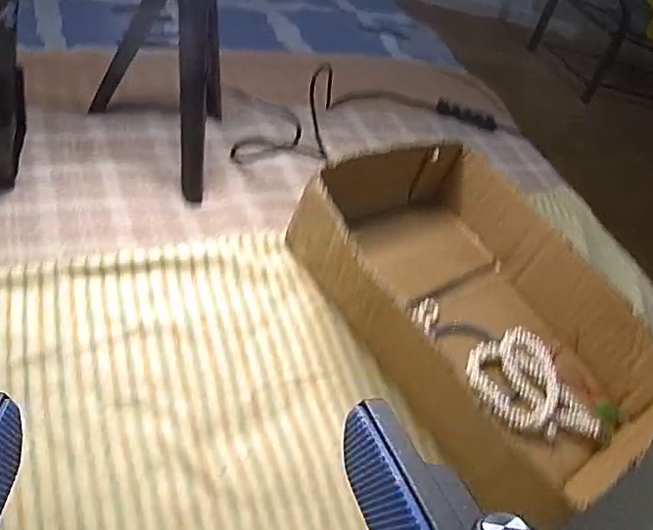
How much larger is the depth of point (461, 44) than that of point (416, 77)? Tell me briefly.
110.6 cm behind.
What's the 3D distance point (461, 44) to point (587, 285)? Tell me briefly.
Somewhere around 156.0 cm.
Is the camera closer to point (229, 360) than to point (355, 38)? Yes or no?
Yes
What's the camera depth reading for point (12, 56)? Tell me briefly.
31.1 cm, roughly.
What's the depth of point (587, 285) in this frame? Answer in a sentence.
The depth is 41.9 cm.
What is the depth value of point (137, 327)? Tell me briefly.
Approximately 32.8 cm.
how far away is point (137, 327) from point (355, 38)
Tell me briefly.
Roughly 55.3 cm in a straight line.
